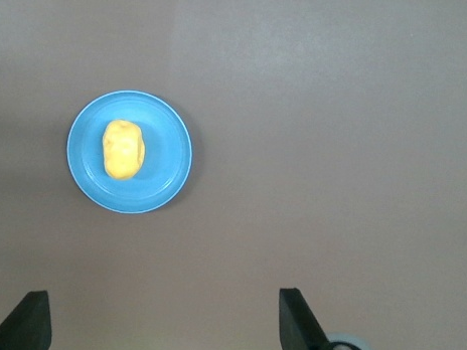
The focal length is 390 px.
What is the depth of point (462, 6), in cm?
58.8
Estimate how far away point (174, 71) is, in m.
0.618
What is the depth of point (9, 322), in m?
0.123
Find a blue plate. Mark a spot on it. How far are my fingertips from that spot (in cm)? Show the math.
Where the fingertips would meet: at (164, 296), depth ≈ 16.4 cm
Blue plate: at (162, 175), depth ≈ 64.2 cm
Forward = object depth - fingertip depth = 64.2 - 16.4 = 47.8 cm
Right of the fingertips ≈ -3.5 cm
Down from the fingertips ≈ -2.5 cm
Total distance = √(forward² + right² + down²) = √(47.8² + (-3.5)² + (-2.5)²) = 48.0 cm
